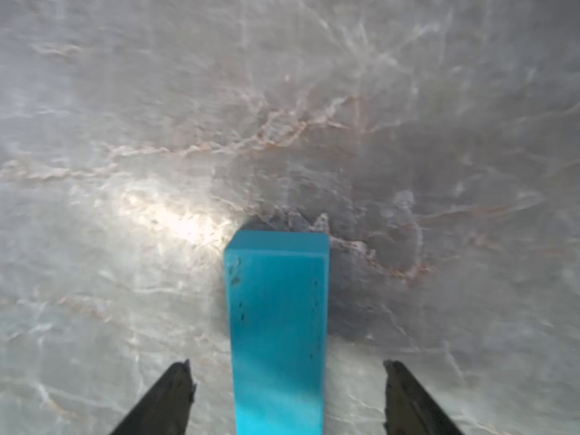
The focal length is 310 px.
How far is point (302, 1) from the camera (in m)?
0.080
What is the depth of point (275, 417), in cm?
10.0
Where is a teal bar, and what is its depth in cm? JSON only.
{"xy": [276, 263], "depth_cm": 8.4}
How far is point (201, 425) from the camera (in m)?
0.125
